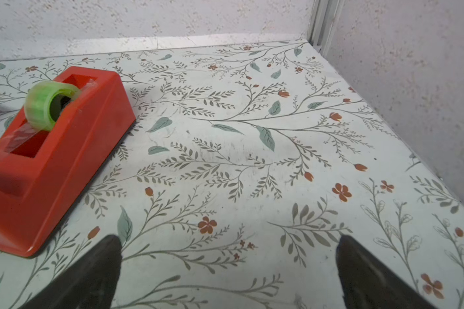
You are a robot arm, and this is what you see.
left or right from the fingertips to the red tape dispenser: left
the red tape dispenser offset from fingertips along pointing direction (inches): 1.8
